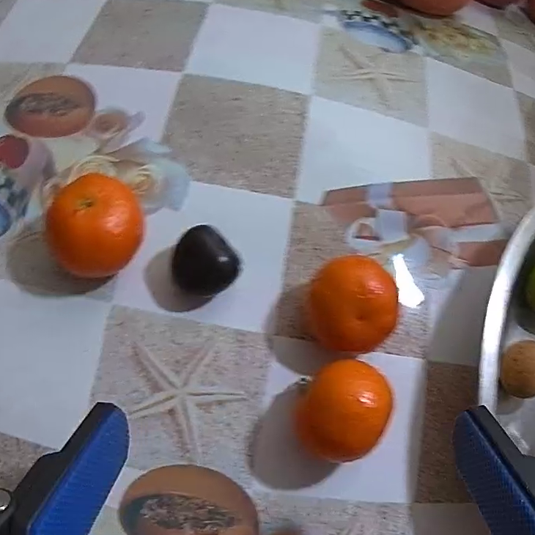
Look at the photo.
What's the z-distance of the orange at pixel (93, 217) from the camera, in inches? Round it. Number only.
6

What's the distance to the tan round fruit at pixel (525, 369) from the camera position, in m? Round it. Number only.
0.17

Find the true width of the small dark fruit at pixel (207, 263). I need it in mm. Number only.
25

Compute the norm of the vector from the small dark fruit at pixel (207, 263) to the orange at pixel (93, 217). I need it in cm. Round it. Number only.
4

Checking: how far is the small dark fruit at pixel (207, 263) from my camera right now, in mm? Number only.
162

